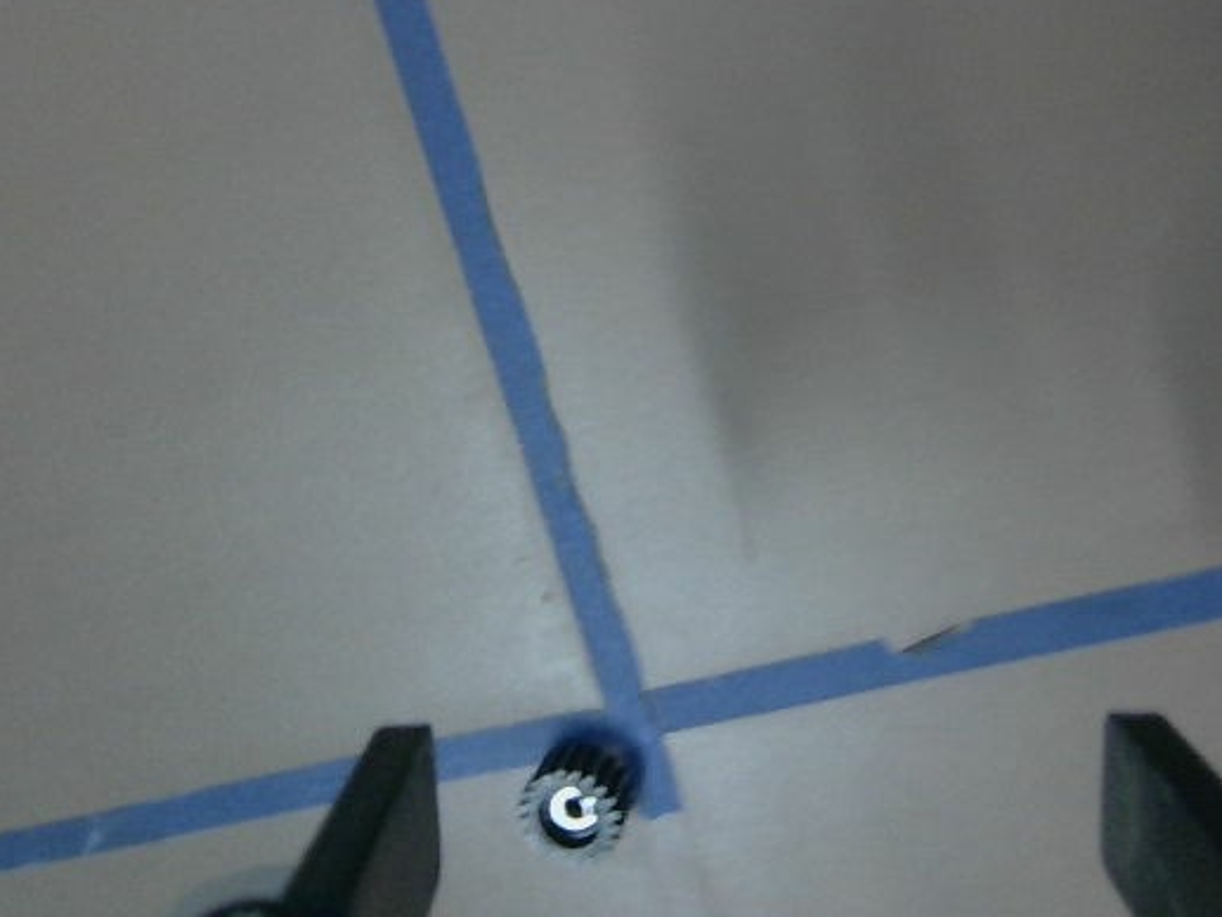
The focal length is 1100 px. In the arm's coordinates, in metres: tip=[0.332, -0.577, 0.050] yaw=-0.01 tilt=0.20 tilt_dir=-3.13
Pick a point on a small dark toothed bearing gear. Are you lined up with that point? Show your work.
Small dark toothed bearing gear: pixel (577, 797)
Spot straight below the gripper: (801, 608)
Offset right in the picture ≈ -0.046 m
Offset up in the picture ≈ -0.041 m
Picture right, in the arm's axes = (cos(yaw), sin(yaw)) = (cos(-0.01), sin(-0.01)) = (1.000, -0.010)
Picture up, in the arm's axes = (-sin(yaw), cos(yaw)) = (0.010, 1.000)
Move = offset right · picture right + offset up · picture up = -0.046 · (1.000, -0.010) + (-0.041) · (0.010, 1.000) = (-0.046, -0.041) m
Goal = tip + move = (0.332, -0.577) + (-0.046, -0.041) = (0.286, -0.618) m
Distance to move = √((-0.046)² + (-0.041)²) = 0.062 m
Lined up (within 0.02 m)? 0.062 ≥ 0.02, so no
